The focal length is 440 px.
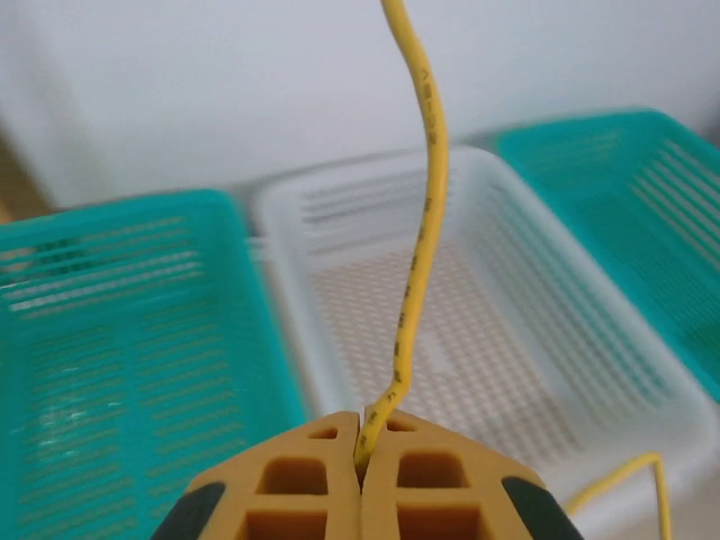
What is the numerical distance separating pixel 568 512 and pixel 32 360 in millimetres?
453

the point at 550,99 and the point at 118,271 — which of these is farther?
the point at 550,99

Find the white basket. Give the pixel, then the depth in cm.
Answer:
[506, 338], 44.8 cm

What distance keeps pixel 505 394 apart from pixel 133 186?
0.453 m

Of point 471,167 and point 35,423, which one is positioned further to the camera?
point 471,167

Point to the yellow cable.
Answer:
(428, 203)

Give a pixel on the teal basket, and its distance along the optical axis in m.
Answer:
(113,338), 0.418 m

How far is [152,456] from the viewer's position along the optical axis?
1.168 feet

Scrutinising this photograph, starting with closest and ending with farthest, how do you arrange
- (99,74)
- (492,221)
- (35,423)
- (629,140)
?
(35,423)
(99,74)
(492,221)
(629,140)

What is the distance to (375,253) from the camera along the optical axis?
504 mm

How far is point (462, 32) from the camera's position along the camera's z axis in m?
0.452

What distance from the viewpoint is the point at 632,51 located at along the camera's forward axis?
54.3 cm

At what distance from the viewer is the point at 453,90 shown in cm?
50.7

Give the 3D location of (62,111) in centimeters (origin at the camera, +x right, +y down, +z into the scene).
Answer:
(-27.5, -14.6, 40.7)

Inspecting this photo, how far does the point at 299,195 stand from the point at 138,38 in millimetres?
193

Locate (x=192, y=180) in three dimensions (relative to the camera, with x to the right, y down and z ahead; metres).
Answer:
(-0.189, -0.101, 0.508)

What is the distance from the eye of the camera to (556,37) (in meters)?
0.492

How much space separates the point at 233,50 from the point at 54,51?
0.485ft

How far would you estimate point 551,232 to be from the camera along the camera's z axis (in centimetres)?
41.3

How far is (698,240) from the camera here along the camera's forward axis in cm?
53.1
